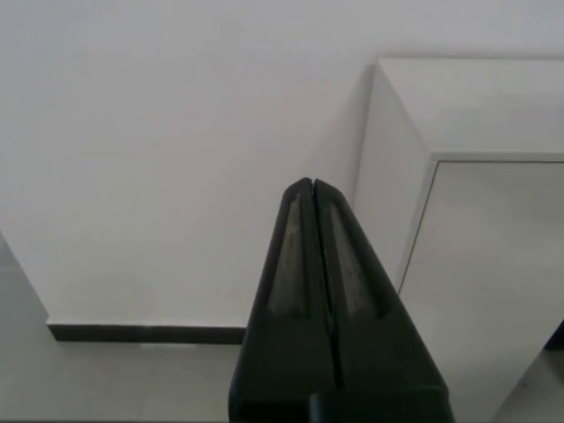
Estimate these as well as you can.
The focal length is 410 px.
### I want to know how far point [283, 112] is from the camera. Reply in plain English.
Point [283, 112] has a depth from the camera of 21.9 inches.

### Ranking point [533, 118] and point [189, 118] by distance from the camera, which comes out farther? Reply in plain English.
Comparing point [533, 118] with point [189, 118], the object at greater depth is point [189, 118].

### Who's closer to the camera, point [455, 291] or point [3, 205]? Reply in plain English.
Between point [455, 291] and point [3, 205], the one that comes first in depth is point [455, 291].

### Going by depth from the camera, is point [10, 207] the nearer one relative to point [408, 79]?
no

